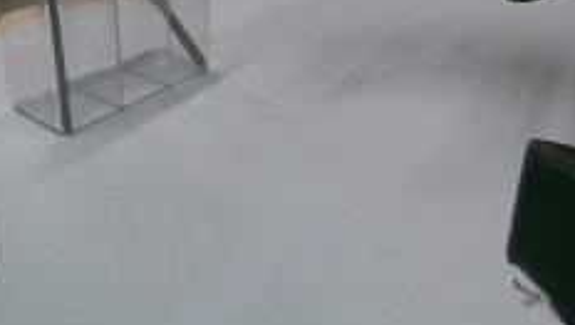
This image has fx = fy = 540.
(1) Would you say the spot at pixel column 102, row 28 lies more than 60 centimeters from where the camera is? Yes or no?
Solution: no
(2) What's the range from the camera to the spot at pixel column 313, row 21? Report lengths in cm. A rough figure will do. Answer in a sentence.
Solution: The spot at pixel column 313, row 21 has a depth from the camera of 47 centimeters.
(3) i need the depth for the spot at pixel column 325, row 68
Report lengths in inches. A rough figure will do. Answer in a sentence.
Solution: The distance between the lens and the spot at pixel column 325, row 68 is 15 inches.
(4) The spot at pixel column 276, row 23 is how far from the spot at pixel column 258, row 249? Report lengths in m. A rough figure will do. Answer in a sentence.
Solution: The segment joining the spot at pixel column 258, row 249 and the spot at pixel column 276, row 23 has a length of 0.28 meters.
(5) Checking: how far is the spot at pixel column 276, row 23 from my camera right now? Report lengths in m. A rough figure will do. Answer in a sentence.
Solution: The z-distance from the camera to the spot at pixel column 276, row 23 is 0.46 meters.
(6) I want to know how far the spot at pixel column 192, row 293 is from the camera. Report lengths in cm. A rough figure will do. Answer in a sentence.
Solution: Seen from the camera, the spot at pixel column 192, row 293 lies at a depth of 21 centimeters.
